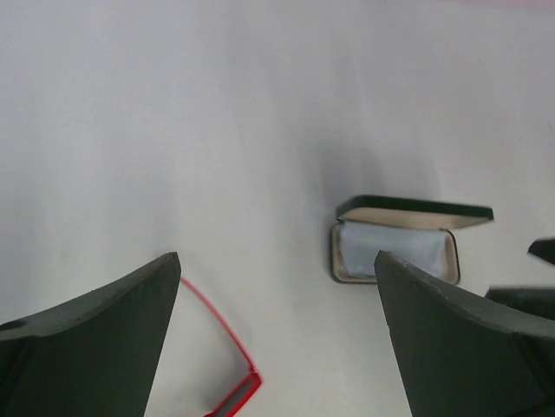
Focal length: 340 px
Is the pale blue cloth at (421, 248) sitting left or right of the fingertips?
A: right
B: left
A
how much do we shift the wrist sideways to center the fingers on the case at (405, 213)
A: 130 millimetres to the right
B: 130 millimetres to the left
A
How far is it, along the gripper's heading, from the fingertips to the pale blue cloth?
A: 214 millimetres
B: 146 millimetres
B
If the end effector travels 100 millimetres straight along where it's pointed, does it stop short of the case?
A: Yes
B: No
A
